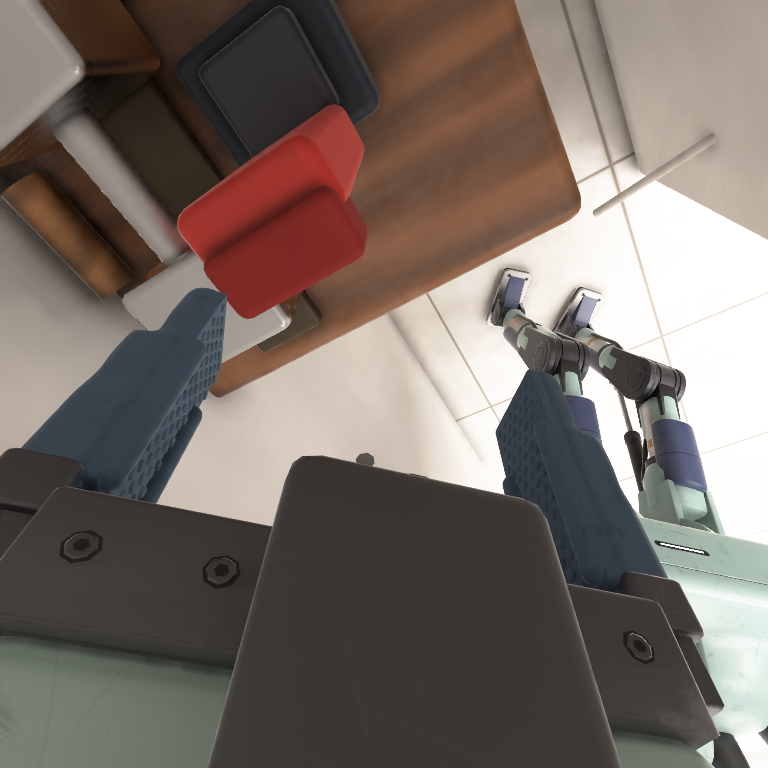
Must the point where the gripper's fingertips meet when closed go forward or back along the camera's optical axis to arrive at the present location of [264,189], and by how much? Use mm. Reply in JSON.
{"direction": "forward", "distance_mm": 37}

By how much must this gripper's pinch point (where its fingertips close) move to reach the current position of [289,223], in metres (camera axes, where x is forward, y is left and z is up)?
(0.038, 0.034, 0.059)

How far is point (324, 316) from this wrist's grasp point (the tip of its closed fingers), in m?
0.31

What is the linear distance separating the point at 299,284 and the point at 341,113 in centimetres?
12.8

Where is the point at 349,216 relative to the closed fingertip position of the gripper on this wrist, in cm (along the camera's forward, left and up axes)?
(4.2, 1.0, 6.3)

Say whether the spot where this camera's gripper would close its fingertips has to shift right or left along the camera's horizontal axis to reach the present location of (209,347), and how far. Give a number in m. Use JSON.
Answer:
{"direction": "left", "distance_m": 0.045}

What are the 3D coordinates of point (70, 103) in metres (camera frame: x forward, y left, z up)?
(0.280, 0.180, 0.161)

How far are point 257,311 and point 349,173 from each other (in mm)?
77

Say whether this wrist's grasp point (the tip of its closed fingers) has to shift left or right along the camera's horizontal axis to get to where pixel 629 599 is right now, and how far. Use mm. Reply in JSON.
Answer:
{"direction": "right", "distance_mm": 43}

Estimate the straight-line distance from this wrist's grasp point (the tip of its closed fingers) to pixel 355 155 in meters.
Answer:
0.15

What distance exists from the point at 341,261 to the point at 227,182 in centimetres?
5.5

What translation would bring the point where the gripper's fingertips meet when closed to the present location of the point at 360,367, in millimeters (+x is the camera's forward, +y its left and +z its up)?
(799, 42, 27)

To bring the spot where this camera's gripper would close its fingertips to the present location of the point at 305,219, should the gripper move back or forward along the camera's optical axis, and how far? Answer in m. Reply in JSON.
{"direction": "forward", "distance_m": 0.037}

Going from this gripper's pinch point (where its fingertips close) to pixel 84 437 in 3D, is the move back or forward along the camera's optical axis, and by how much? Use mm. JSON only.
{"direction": "back", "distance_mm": 71}

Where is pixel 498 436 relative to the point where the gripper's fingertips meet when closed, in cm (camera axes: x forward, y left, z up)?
(0.7, -4.2, -2.3)

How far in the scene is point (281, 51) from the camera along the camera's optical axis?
0.28 m

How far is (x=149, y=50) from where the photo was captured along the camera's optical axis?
322 millimetres

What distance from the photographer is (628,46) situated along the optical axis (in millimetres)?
871

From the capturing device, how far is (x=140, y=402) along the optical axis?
0.326 ft

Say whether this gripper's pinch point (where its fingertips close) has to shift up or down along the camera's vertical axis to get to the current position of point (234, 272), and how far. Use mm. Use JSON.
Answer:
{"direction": "up", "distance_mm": 42}
